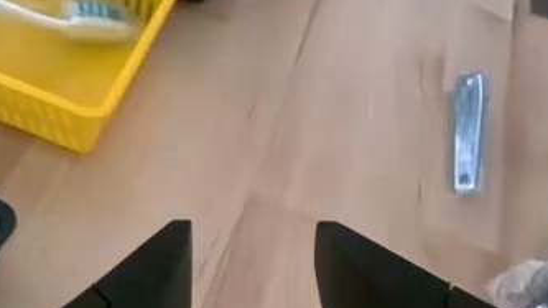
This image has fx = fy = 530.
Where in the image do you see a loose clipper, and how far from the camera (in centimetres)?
(x=468, y=132), 32 cm
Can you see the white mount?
No.
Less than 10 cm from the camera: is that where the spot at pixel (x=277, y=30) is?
No.
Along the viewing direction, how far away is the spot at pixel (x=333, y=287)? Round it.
9 cm.
